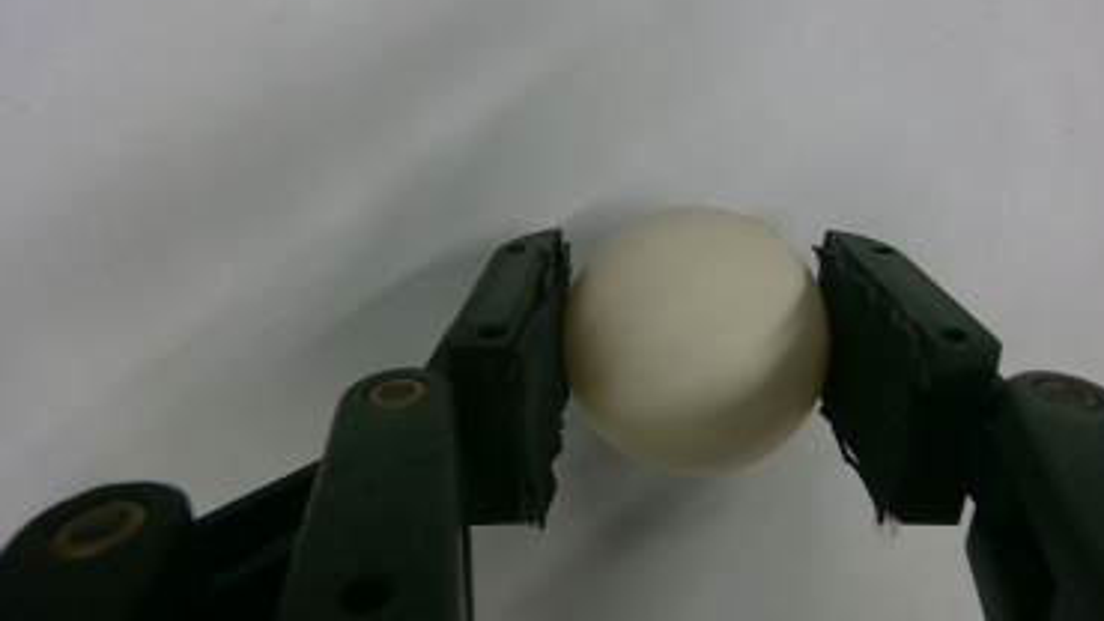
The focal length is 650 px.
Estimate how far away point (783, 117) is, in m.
0.123
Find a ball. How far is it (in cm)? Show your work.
Pixel: (696, 326)
Opposite edges: (565, 340), (828, 340)
Apparent span = 828 − 565 = 263 px
True span ≈ 3.2 cm
Distance = focal length × true span / apparent span = 650 × 3.2 / 263 = 7.9 cm
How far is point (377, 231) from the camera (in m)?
0.117
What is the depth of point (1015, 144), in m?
0.126
